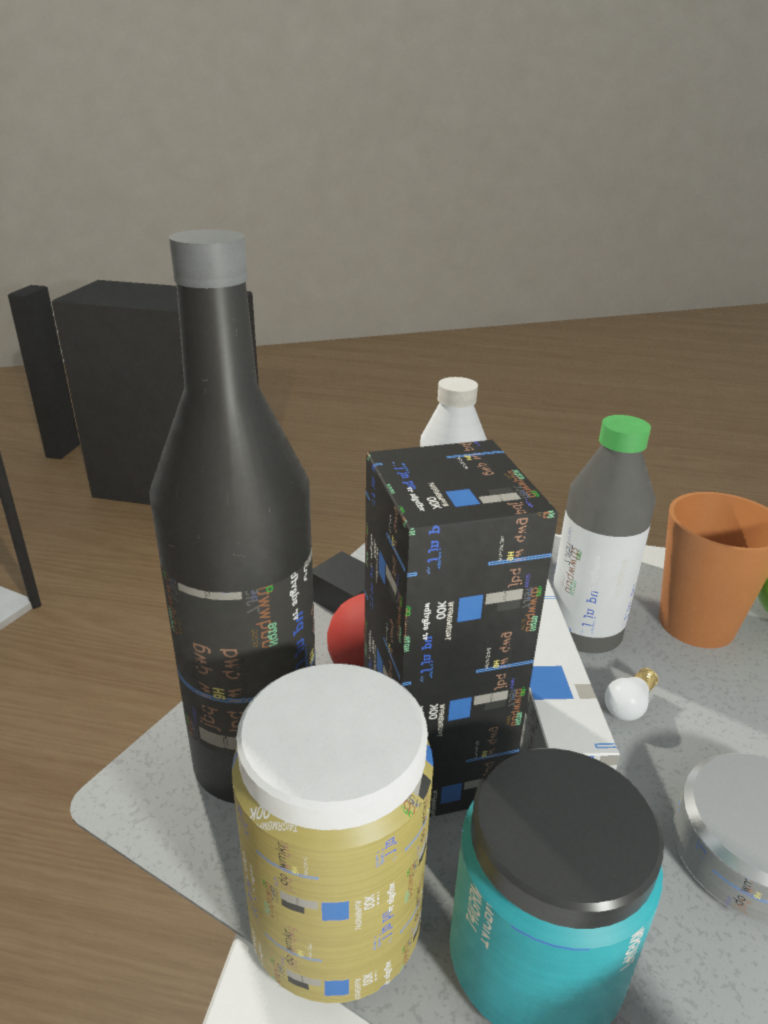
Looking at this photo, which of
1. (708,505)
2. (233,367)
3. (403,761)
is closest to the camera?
(403,761)

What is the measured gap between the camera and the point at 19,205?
2.55m

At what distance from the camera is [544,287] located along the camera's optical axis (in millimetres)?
3367

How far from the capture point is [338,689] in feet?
1.03

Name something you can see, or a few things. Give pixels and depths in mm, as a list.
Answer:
- bottle (228, 514): 327 mm
- bulb (630, 694): 470 mm

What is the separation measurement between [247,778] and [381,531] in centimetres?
13.3

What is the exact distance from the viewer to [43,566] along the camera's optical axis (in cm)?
169.5

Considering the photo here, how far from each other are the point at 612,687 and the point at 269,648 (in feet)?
0.77

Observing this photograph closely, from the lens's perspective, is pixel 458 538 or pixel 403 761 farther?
pixel 458 538

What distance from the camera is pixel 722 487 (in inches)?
82.47

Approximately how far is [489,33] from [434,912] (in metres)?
3.13

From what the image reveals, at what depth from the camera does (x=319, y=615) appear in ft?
1.87

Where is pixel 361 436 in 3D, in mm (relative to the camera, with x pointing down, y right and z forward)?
(-237, -71, 2333)

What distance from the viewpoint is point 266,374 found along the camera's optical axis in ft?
9.13

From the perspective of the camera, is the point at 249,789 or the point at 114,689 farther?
the point at 114,689

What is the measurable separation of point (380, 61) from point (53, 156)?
1.20m

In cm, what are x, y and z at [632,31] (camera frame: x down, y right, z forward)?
(-189.8, 98.2, 293.5)

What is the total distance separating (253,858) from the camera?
0.30 m
